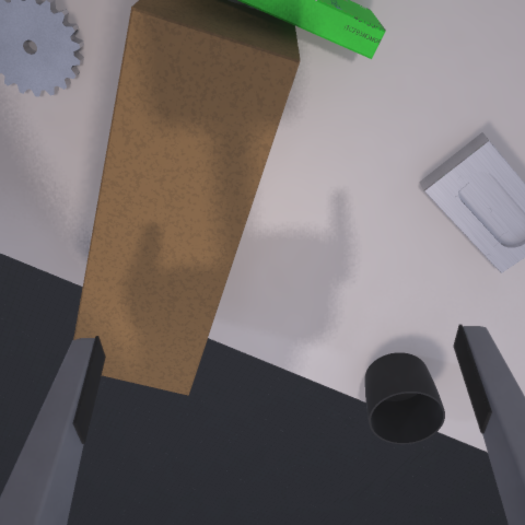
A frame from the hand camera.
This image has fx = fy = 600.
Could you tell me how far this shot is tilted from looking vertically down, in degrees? 33 degrees
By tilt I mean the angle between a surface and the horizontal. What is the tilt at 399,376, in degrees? 87 degrees
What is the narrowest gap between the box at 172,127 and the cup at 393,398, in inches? 4.6 inches
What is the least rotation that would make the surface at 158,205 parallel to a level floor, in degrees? 0 degrees
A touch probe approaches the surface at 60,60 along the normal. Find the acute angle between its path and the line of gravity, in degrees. 0 degrees
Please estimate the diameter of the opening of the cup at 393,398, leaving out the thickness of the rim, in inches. 1.8 inches
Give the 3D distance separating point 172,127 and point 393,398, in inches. 10.4 inches
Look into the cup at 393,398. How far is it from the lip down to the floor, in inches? 1.4 inches
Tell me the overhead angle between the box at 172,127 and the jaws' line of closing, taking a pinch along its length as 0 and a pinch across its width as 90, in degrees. 71 degrees
